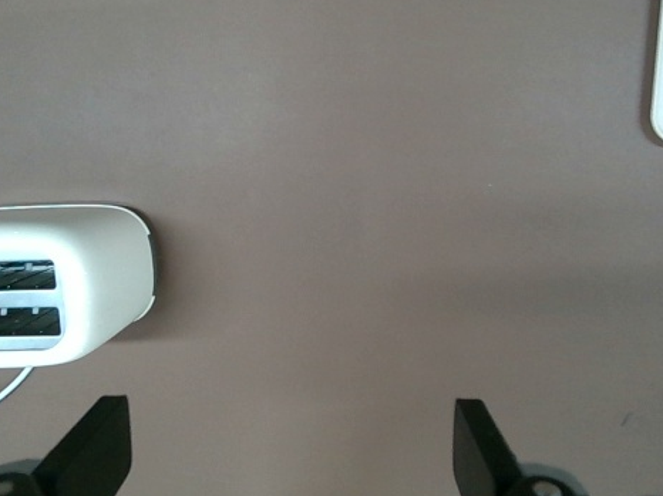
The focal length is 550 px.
* **depth of the spot at (x=273, y=471) (centimeters):** 66.3
* **the spot at (x=103, y=135) z distance from camera (centimeters):** 60.3
* **sensor-to-spot at (x=468, y=34) distance (centimeters):** 57.5
* **direct distance the spot at (x=299, y=148)–the spot at (x=538, y=249) (centimeters):** 28.6
* **range to the spot at (x=538, y=249) (centimeters):** 61.1
* **depth reading for the spot at (x=14, y=374) (centimeters):** 65.3
* **range to the spot at (x=491, y=37) (centimeters):** 57.5
* **true distance the spot at (x=103, y=135) to the spot at (x=491, y=37) (centimeters):** 43.6
